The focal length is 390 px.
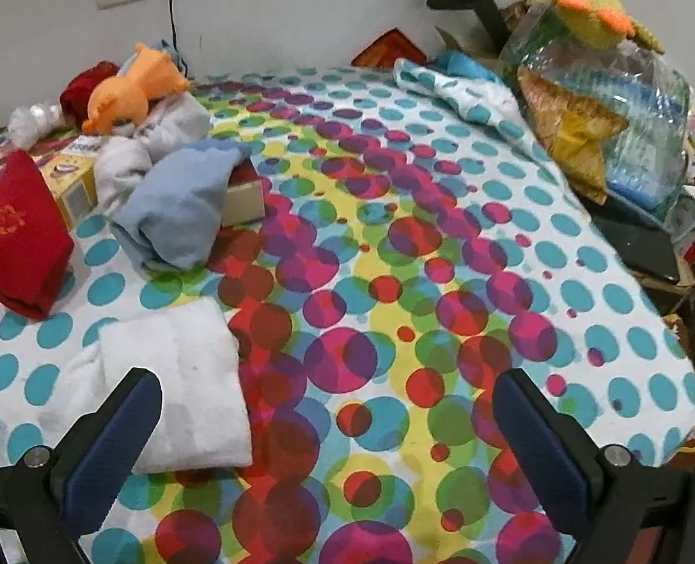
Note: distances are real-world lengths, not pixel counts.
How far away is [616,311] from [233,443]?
22.2cm

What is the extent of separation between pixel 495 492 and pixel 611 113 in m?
0.322

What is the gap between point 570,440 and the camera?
7.3cm

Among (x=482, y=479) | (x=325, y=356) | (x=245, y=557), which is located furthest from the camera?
(x=325, y=356)

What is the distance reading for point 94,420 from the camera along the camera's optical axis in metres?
0.076

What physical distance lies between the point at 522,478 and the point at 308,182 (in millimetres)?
223

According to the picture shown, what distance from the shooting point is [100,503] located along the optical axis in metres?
0.066

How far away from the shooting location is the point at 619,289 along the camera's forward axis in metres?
0.214

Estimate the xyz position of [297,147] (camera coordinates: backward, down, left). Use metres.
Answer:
(-0.299, -0.106, 0.039)

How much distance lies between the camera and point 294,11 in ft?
1.223

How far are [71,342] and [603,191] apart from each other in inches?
18.39

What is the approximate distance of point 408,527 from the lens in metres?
0.129

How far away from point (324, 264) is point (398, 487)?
12.3cm

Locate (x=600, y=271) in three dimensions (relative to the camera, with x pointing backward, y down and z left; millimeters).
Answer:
(-224, -5, -169)

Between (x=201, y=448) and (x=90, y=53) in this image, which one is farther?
(x=90, y=53)

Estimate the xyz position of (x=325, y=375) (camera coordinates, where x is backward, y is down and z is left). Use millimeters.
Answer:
(-172, 42, 10)

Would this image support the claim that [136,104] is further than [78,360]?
Yes

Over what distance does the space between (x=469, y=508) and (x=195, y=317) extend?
13.2 centimetres

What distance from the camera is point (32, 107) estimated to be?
28.8cm

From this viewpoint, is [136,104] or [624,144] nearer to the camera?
[136,104]

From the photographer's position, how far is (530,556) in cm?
11.8

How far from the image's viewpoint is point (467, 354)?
18.2 centimetres

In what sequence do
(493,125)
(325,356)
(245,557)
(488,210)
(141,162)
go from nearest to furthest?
(245,557), (325,356), (141,162), (488,210), (493,125)
